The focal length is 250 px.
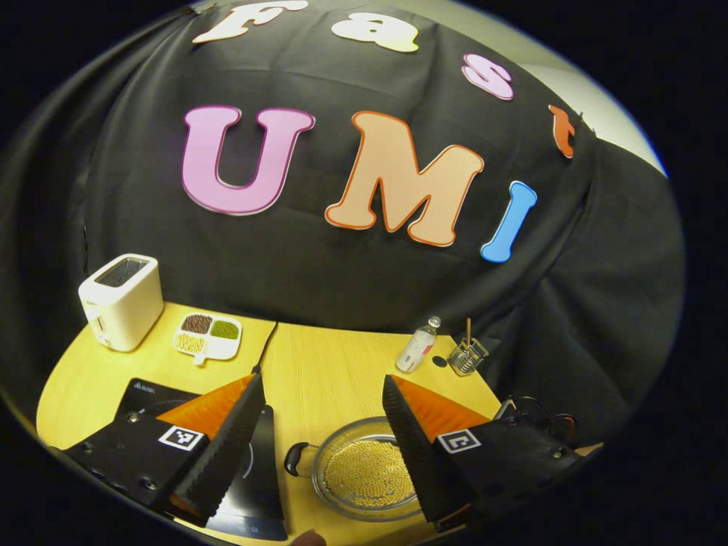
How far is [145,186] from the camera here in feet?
1.194

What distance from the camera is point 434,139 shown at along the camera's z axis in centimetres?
46.2

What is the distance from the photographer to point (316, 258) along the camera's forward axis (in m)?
0.562

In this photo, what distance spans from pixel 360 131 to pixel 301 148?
0.423 ft

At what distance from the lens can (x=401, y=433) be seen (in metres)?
0.098

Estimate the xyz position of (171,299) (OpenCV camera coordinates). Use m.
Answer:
(-0.548, 0.084, 0.529)

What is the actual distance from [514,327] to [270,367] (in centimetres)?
94.2

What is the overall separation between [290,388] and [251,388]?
377 millimetres

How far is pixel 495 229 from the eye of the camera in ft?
2.019

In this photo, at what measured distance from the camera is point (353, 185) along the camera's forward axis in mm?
484

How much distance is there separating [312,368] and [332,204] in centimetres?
41.9

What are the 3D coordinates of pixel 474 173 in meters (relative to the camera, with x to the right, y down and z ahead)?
(0.284, -0.277, 0.513)

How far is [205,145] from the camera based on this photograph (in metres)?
0.369

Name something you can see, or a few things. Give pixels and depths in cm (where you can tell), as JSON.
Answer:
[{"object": "black induction cooktop", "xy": [256, 471]}, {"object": "wire holder", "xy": [467, 357]}, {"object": "divided snack tray", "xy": [208, 338], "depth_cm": 44.4}, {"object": "small bottle", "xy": [417, 346], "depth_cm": 54.5}, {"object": "white toaster", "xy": [121, 300], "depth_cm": 28.0}, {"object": "yellow tabletop", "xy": [326, 380], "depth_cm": 48.1}]

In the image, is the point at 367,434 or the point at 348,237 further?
the point at 348,237

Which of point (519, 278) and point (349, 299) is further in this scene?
point (519, 278)

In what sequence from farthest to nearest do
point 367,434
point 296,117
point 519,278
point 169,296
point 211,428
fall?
point 519,278
point 169,296
point 296,117
point 367,434
point 211,428

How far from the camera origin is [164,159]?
35.1 cm
